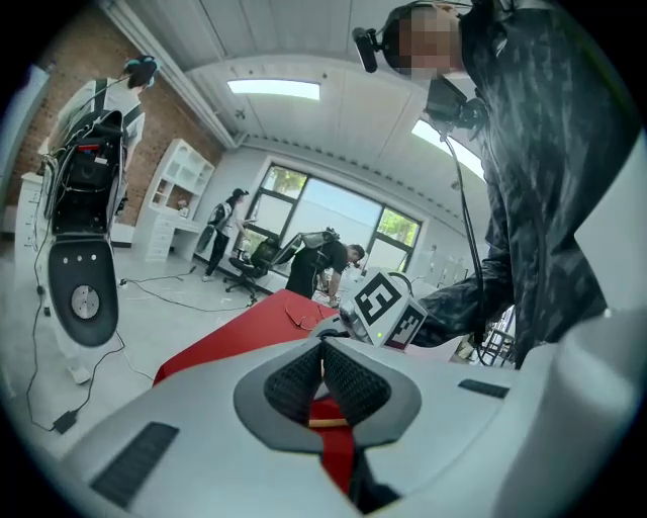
- nearest pick (point (x=315, y=175), point (x=213, y=313)): Point (x=213, y=313).
- closer one (point (x=414, y=173), point (x=302, y=172)): Point (x=414, y=173).
- distance between point (x=414, y=173) and point (x=286, y=268): 3.17m.
- point (x=449, y=173) range from camera: 1.88m.
- spatial distance point (x=213, y=313) to point (x=315, y=175): 3.26m.
- 3D dist point (x=449, y=173) to point (x=273, y=228): 3.56m.
